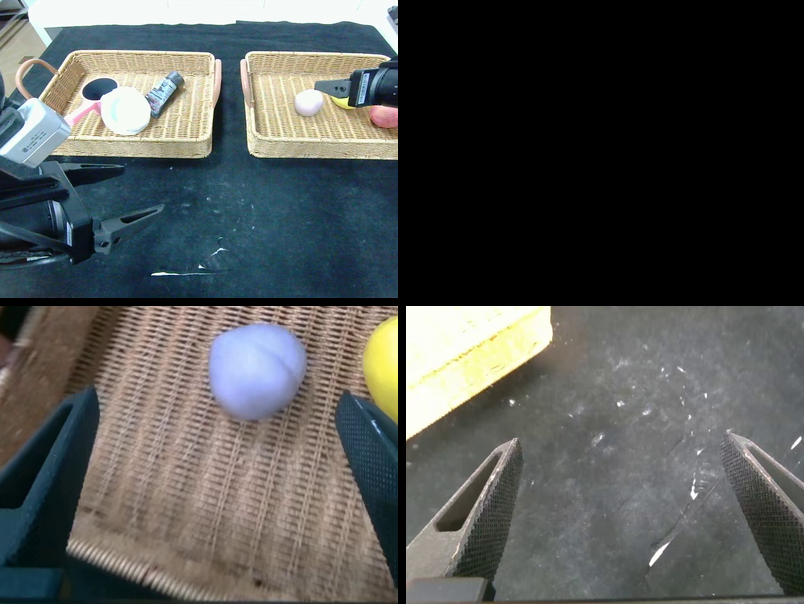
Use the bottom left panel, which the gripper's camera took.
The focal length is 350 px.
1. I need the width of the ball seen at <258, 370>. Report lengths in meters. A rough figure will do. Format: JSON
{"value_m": 0.06}
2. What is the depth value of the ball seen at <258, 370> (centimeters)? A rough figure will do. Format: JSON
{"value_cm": 22}
